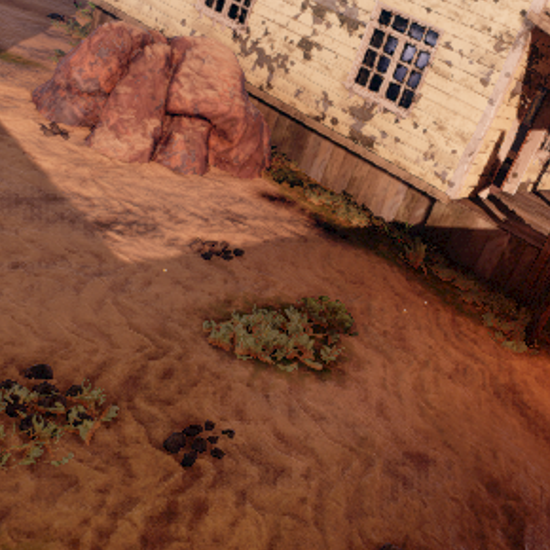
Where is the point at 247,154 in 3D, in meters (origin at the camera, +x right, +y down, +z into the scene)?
(-0.37, -1.97, 10.09)

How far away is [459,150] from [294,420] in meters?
5.96

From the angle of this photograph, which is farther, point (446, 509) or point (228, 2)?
point (228, 2)

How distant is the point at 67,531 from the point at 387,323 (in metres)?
4.35

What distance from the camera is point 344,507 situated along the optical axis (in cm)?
452

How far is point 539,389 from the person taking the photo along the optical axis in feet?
22.8

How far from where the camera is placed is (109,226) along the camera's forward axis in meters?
7.34

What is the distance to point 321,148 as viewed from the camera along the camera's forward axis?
11314 mm

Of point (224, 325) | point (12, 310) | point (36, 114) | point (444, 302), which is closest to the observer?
point (12, 310)

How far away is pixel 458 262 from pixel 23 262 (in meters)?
6.33

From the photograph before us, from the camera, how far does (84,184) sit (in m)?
8.09

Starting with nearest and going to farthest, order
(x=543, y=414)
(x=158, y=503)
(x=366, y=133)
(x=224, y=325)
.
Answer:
(x=158, y=503)
(x=224, y=325)
(x=543, y=414)
(x=366, y=133)

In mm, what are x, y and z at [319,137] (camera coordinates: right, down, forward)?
(888, -2584, 11304)

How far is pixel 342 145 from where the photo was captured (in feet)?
36.1

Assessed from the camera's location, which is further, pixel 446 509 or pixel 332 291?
pixel 332 291

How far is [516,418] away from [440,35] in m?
6.21

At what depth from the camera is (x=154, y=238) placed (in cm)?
740

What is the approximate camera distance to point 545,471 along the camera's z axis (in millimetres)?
5562

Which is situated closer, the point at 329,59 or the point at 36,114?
the point at 36,114

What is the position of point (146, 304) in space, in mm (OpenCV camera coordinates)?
(-1139, 261, 6178)

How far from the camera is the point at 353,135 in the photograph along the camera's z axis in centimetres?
1069

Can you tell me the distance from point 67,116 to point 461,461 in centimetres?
755

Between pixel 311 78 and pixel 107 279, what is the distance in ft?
21.0
